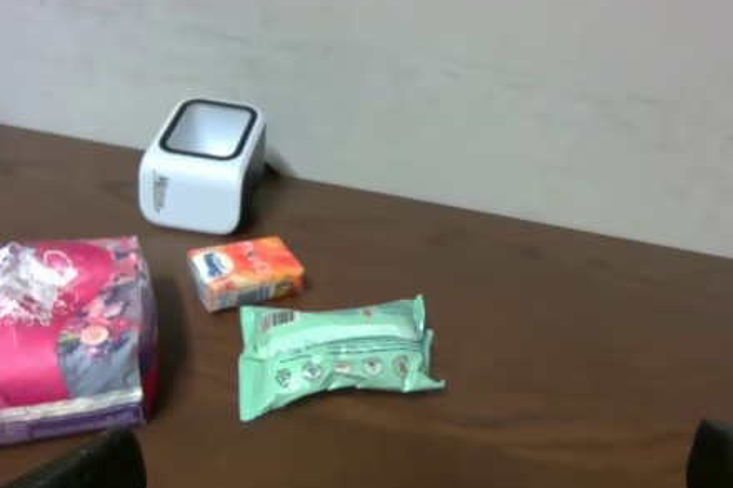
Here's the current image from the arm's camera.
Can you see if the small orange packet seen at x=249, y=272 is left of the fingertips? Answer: yes
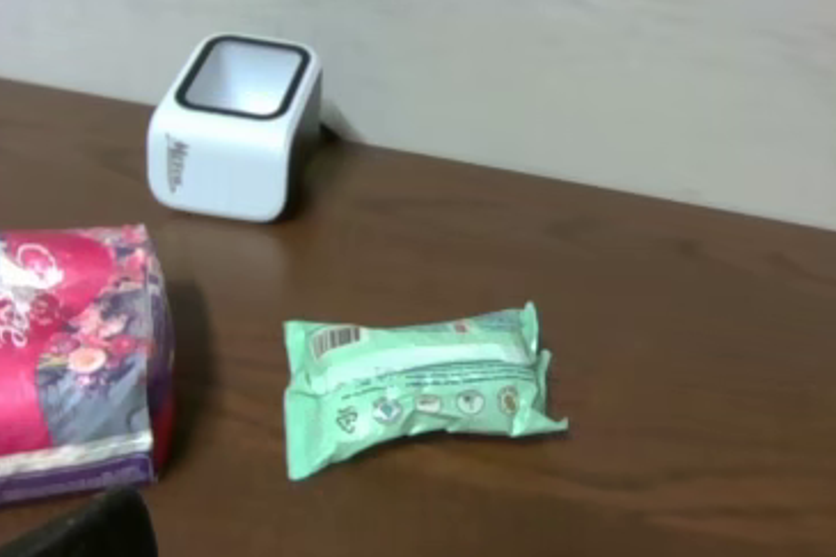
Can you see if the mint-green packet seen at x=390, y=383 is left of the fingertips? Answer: yes
